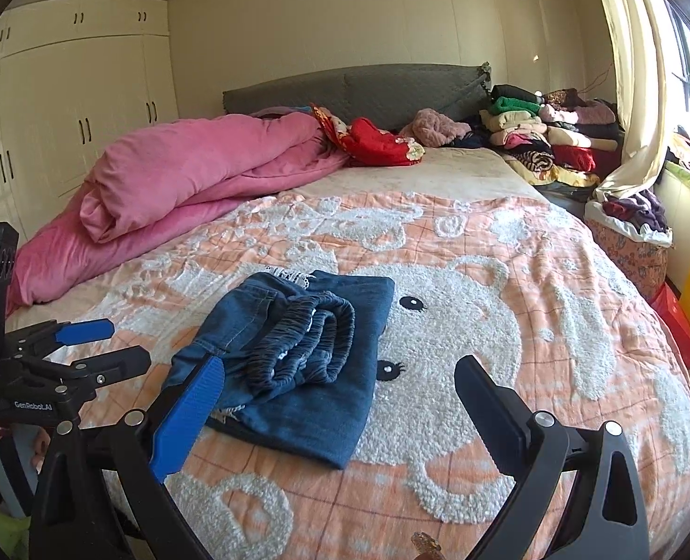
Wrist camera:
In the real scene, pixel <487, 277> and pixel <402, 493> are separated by 12.2 inches, point to point.
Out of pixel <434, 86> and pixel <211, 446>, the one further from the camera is pixel <434, 86>.
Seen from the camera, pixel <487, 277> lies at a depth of 14.8 inches.
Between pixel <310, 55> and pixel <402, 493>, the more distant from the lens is pixel <310, 55>.
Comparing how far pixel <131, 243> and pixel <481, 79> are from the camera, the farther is pixel <481, 79>.
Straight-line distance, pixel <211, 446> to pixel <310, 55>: 100.7 inches.
